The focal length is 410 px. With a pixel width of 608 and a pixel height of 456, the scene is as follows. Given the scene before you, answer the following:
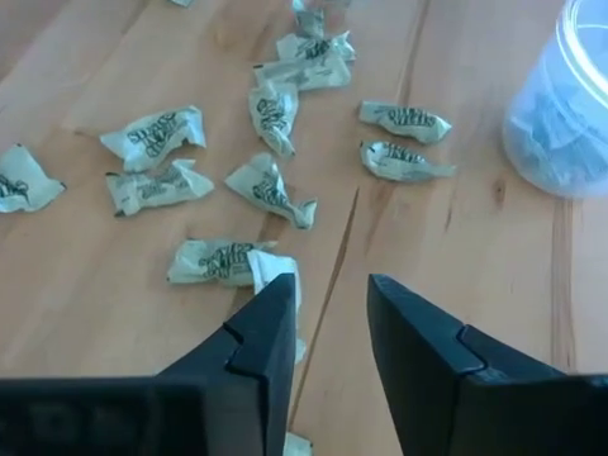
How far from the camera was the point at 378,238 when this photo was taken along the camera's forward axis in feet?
0.75

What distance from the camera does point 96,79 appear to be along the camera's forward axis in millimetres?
248

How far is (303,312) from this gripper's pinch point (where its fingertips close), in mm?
100

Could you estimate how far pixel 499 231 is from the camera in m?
0.24

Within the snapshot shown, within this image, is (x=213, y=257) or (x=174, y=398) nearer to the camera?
(x=174, y=398)

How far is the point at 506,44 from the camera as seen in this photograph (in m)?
0.31

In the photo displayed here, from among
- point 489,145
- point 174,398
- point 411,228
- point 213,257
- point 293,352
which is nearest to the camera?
point 174,398

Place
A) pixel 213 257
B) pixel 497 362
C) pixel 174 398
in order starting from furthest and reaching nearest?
pixel 213 257
pixel 497 362
pixel 174 398

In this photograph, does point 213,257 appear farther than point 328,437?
Yes

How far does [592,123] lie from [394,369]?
18.2cm

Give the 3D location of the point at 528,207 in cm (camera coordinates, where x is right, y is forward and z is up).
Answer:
(13.6, 24.9, 1.3)

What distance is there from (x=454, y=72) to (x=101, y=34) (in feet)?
0.78

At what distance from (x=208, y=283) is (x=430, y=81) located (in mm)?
199

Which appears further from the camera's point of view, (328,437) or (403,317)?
(328,437)

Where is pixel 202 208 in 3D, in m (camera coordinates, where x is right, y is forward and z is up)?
(-0.055, 0.221, 0.011)

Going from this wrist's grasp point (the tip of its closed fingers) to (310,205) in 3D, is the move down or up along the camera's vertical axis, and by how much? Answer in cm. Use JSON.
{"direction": "up", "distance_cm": 2.9}

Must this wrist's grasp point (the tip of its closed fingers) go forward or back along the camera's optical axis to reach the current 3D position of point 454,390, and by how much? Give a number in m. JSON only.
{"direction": "back", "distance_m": 0.048}

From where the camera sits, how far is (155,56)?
0.26m

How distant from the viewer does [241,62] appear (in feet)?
0.88

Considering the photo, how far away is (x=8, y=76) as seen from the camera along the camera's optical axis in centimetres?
24.1

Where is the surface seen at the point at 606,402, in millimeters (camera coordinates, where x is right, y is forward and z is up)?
(27, 36, -15)

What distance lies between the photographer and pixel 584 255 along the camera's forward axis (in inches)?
9.44

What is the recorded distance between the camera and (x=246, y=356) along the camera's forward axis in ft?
0.21

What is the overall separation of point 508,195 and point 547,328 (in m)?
0.08

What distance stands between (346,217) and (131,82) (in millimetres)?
155

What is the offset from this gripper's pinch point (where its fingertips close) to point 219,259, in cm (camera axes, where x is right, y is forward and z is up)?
(-5.1, 9.4, 0.3)

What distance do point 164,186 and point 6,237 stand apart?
80mm
